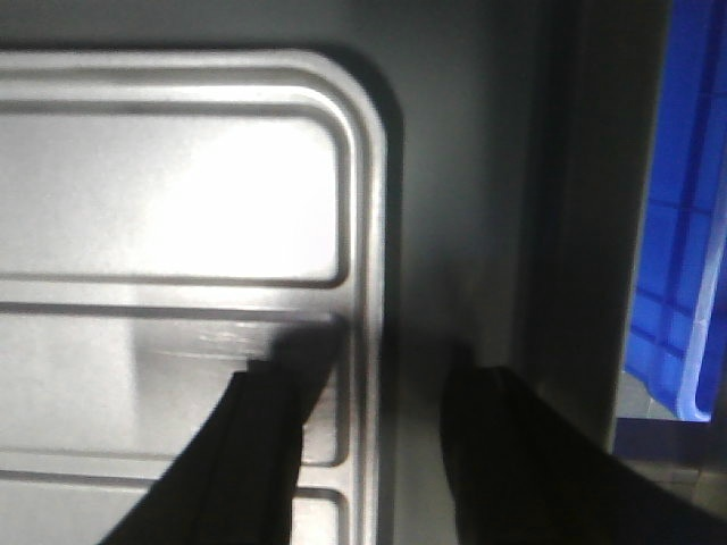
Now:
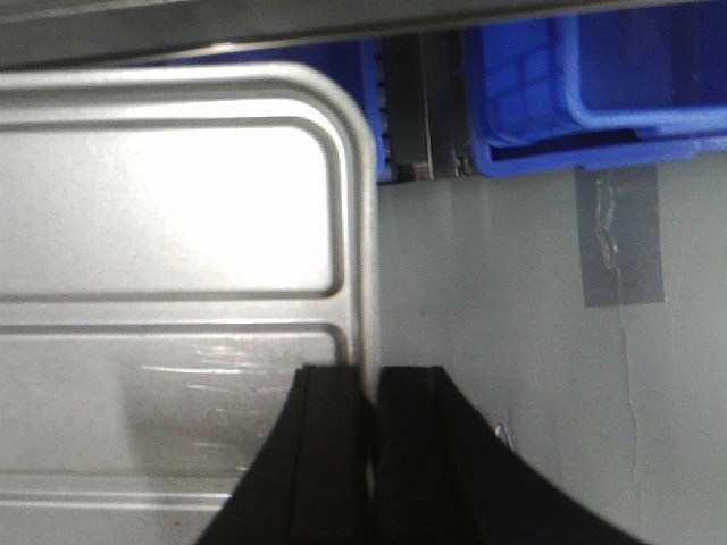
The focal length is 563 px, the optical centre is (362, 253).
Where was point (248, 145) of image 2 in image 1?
[256, 142]
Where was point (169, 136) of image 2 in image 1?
[172, 130]
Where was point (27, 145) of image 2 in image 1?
[16, 133]
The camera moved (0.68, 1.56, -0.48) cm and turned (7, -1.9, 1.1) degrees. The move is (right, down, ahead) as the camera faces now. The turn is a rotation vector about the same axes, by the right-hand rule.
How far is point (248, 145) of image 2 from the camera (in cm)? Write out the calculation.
In image 1: (256, 142)
Lens distortion: small
With the camera's turn undone = (256, 142) rotated by (-7, 1.9, -1.1) degrees = (275, 214)
Shift in y = 214 − 145 = 69 px
Pixels from centre = 214 − 253 = -39 px
Depth = (focal length × move down − pixels from centre × move ahead) ÷ shift = (563 × 1.56 − (-39) × (-0.48)) ÷ 69 = (878.28 − 18.72) ÷ 69 = 859.56 ÷ 69 = 12.5 cm
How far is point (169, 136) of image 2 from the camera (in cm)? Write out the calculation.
In image 1: (172, 130)
Lens distortion: small
With the camera's turn undone = (172, 130) rotated by (-7, 1.9, -1.1) degrees = (194, 205)
Shift in y = 205 − 136 = 69 px
Pixels from centre = 205 − 253 = -48 px
Depth = (focal length × move down − pixels from centre × move ahead) ÷ shift = (563 × 1.56 − (-48) × (-0.48)) ÷ 69 = (878.28 − 23.04) ÷ 69 = 855.24 ÷ 69 = 12.4 cm
